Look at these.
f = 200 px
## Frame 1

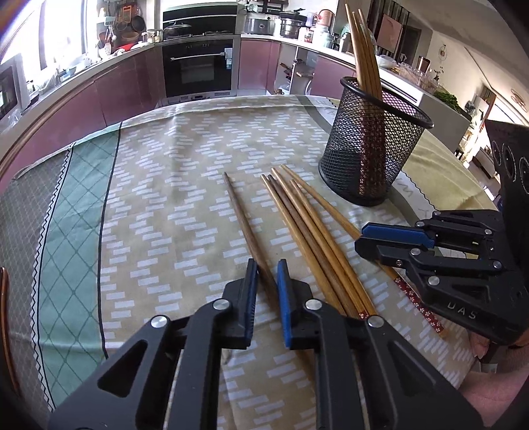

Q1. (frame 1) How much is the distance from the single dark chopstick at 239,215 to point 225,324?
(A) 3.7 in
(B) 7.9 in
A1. A

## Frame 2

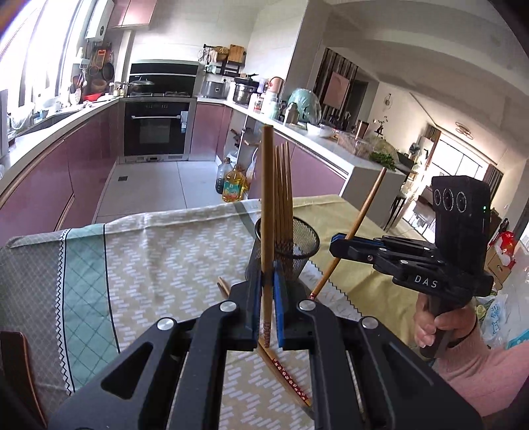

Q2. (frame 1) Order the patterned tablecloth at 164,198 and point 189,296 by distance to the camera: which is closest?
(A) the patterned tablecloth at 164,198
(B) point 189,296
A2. B

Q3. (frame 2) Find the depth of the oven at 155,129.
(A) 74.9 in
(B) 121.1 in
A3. A

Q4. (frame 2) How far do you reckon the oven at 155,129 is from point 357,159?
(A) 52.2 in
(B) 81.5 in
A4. B

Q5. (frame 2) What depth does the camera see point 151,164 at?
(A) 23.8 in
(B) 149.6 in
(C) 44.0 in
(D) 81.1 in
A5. D

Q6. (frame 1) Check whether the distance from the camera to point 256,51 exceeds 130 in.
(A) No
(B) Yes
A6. A

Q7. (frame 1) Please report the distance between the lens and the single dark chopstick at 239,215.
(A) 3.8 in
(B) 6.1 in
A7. B

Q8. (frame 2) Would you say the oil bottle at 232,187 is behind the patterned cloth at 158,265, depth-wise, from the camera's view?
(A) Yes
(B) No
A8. A

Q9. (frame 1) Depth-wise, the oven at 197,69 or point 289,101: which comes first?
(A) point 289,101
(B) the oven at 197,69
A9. A

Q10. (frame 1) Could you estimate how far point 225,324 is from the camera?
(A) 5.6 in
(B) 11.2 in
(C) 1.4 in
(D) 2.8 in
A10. D

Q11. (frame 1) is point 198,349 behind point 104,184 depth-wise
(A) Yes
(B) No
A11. B

